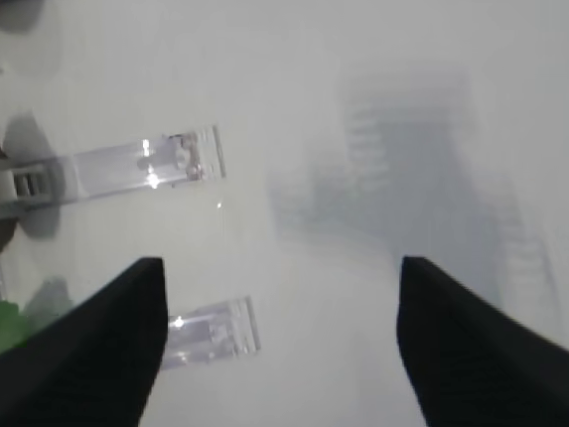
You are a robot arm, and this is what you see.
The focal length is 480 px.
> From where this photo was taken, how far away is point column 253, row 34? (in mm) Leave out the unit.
330
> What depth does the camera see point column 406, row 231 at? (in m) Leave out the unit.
0.339
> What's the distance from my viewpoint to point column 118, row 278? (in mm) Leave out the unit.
106
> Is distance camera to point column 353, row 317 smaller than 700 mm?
yes
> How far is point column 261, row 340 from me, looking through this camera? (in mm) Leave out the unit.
344
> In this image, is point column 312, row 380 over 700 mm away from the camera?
no
